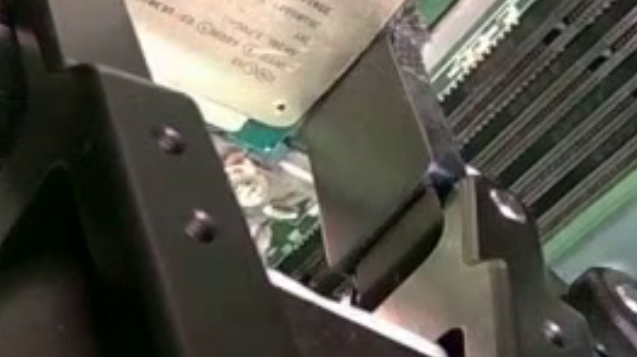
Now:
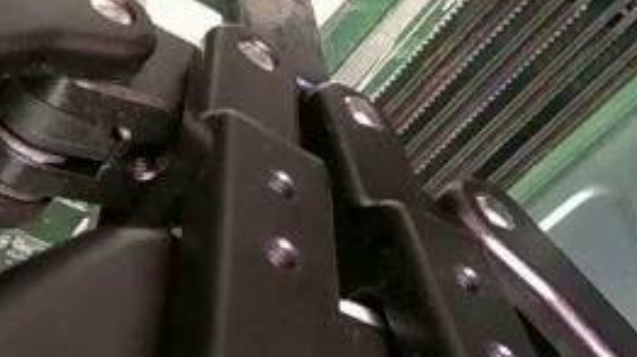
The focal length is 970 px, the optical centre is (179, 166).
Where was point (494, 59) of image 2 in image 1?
[504, 130]
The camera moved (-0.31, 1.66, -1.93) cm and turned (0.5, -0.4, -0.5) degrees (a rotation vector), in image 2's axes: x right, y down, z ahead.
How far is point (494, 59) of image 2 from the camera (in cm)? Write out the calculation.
Match in image 1: (504, 130)
Lens distortion: small
Without the rotation = (504, 130) rotated by (-0.5, 0.4, 0.5) degrees = (512, 141)
Shift in y = 141 - 59 = 82 px
Pixels from centre = 141 - 166 = -25 px
Depth = (focal length * move down - pixels from centre * move ahead) / shift = (970 * 1.66 - (-25) * (-1.93)) / 82 = (1610.2 - 48.25) / 82 = 1561.95 / 82 = 19.0 cm
